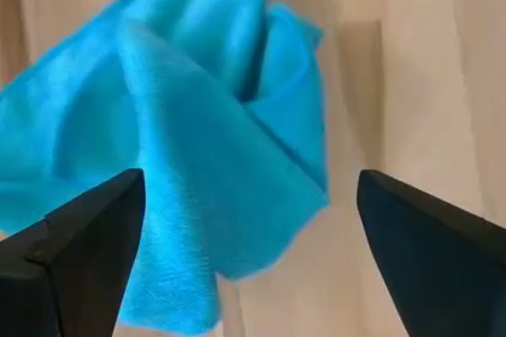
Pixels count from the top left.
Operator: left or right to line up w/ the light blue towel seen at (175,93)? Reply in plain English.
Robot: Relative to my fingers, the light blue towel is on my left.
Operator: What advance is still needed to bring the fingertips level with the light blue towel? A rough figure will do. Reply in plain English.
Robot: The along-axis distance from the fingertips to the light blue towel works out to 0.08 metres.
